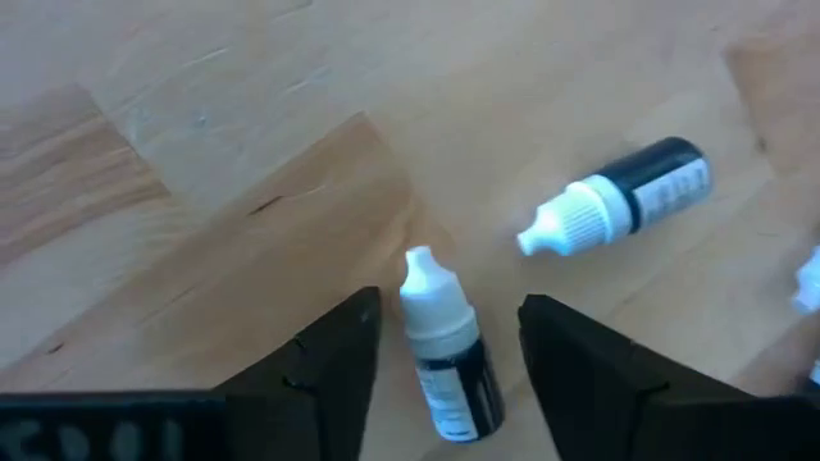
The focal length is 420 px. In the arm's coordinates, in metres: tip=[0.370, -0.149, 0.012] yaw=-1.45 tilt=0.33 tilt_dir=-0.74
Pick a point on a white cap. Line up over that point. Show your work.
White cap: pixel (446, 348)
Where the gripper would land: (451, 307)
Gap right in the picture ≈ -0.005 m
Gap up in the picture ≈ -0.007 m
Picture right, in the arm's axes = (cos(yaw), sin(yaw)) = (cos(-1.45), sin(-1.45)) = (0.121, -0.993)
Picture up, in the arm's axes = (-sin(yaw), cos(yaw)) = (0.993, 0.121)
Move = gap right * picture right + gap up * picture up = -0.005 * (0.121, -0.993) + (-0.007) * (0.993, 0.121) = (-0.008, 0.004) m
Target = tip + move = (0.370, -0.149) + (-0.008, 0.004) = (0.362, -0.145) m
Distance to move = sqrt((-0.008)^2 + 0.004^2) = 0.009 m
Lined up to begin with (within 0.02 m)? 0.009 < 0.02, so yes
